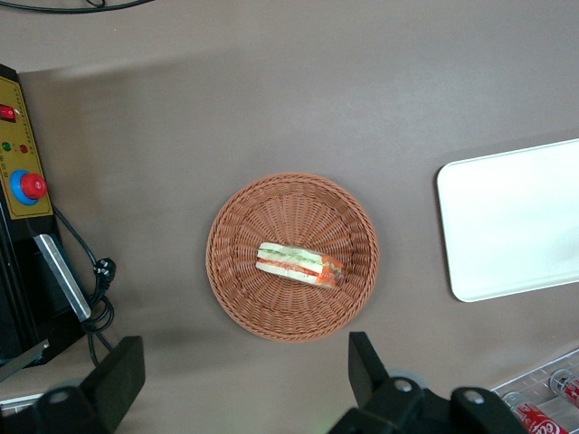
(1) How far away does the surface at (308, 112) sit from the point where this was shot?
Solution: 62.6 centimeters
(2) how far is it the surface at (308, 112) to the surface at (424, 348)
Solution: 49.7 centimeters
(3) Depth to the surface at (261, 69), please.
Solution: 61.8 centimeters
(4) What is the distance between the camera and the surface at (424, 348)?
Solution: 67.4 centimeters
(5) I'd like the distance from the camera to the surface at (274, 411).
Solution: 67.9 centimeters
